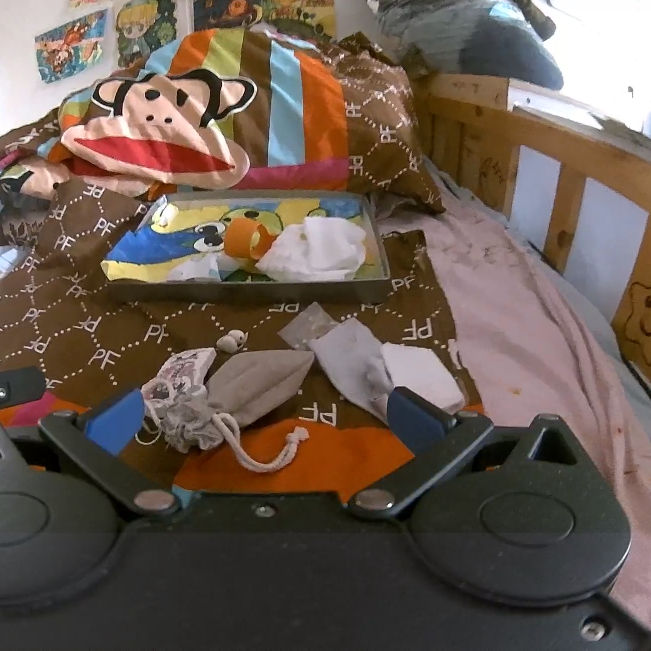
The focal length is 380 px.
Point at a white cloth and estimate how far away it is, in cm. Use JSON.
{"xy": [315, 249], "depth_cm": 47.6}
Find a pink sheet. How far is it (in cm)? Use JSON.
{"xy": [533, 358], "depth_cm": 32.9}
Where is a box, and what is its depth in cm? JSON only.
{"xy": [371, 283], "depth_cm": 43.4}
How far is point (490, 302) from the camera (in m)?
0.41
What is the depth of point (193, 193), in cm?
65.2
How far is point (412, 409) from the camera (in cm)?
10.7
